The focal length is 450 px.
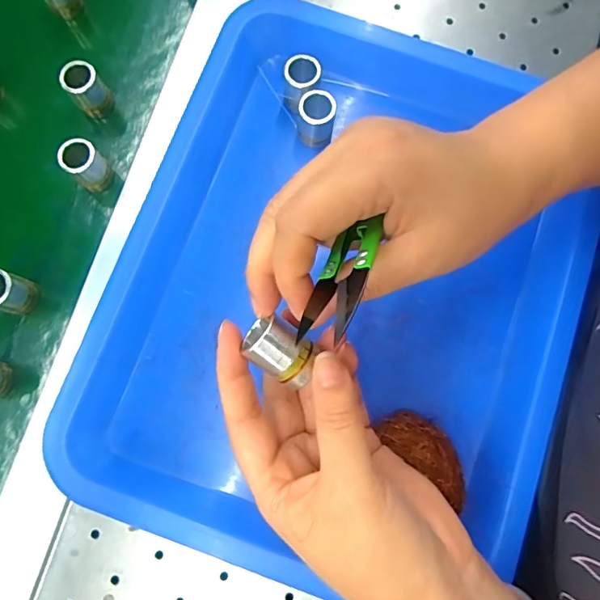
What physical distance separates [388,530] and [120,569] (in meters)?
0.179

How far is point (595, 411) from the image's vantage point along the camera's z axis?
0.688ft

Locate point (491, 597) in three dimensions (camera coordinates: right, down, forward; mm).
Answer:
(77, 121, 184)

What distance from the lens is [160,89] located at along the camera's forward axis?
1.061 ft

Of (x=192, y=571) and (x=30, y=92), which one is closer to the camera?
(x=192, y=571)

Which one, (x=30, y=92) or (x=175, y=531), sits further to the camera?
(x=30, y=92)

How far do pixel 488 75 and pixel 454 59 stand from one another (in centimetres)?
2.3

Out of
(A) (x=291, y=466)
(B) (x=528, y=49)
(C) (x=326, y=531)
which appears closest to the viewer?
(C) (x=326, y=531)

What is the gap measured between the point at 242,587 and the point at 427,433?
0.456 ft

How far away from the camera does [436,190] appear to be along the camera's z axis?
162 millimetres

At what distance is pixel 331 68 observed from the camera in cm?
30.6

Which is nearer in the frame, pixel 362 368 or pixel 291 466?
pixel 291 466

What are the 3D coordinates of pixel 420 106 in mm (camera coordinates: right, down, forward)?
(83, -132, 311)

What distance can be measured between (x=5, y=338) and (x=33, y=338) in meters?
0.018

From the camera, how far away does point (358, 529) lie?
0.546 ft

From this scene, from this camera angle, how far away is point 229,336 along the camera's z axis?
197 millimetres

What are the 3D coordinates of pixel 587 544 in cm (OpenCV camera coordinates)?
(12.2, 10.4, 19.2)

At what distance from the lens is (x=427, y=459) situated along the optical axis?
0.250 metres

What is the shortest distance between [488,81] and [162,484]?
31.2 cm

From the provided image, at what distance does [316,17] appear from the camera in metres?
0.290

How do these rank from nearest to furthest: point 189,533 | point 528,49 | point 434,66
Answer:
1. point 189,533
2. point 434,66
3. point 528,49

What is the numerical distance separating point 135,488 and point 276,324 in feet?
0.431

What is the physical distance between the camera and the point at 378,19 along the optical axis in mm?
330
